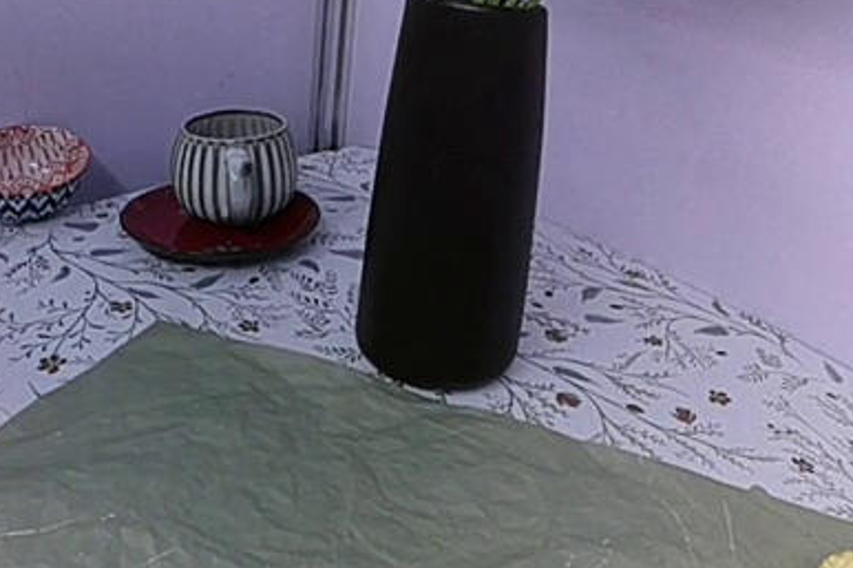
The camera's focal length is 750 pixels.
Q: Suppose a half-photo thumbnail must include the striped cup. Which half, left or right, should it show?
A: Left
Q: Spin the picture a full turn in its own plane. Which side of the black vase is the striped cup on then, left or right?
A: Left
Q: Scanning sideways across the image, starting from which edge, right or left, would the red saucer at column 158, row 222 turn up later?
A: Right
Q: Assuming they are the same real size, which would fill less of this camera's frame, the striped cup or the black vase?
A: The striped cup
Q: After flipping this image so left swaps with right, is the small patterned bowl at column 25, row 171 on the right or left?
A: Right
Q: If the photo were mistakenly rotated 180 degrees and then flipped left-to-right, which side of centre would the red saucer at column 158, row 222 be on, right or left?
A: Left
